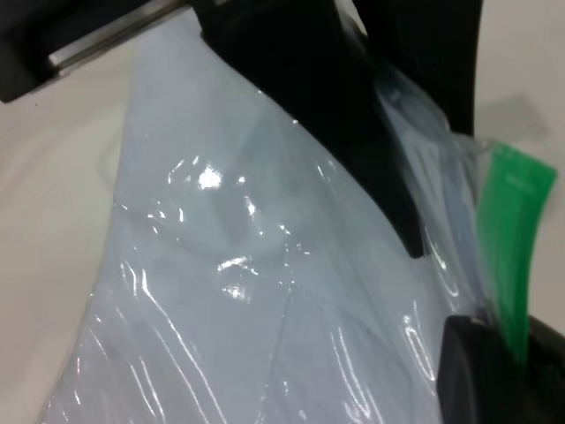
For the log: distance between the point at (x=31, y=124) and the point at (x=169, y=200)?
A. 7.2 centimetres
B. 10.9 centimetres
B
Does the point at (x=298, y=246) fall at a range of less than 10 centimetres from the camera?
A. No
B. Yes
A
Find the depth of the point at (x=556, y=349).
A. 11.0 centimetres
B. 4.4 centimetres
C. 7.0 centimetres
A
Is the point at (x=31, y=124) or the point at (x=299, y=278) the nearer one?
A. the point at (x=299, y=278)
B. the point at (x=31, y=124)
A
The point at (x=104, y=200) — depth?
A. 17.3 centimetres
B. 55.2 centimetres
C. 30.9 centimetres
C
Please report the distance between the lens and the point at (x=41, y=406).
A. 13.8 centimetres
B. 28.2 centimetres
B
